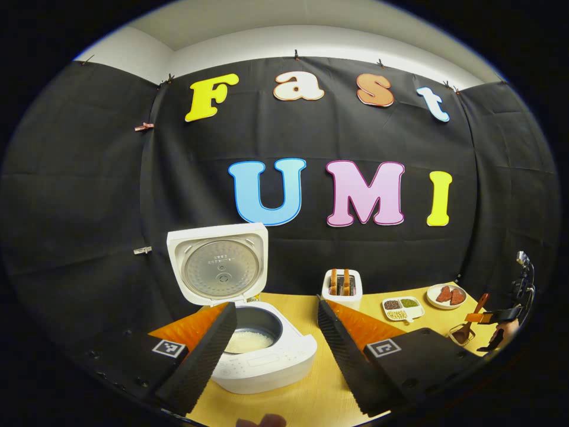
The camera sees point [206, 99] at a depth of 745 mm.
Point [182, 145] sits 783 mm from the camera.
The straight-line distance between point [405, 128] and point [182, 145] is 1076 mm.
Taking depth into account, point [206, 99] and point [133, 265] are 1019 mm apart.
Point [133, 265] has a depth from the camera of 686 mm.
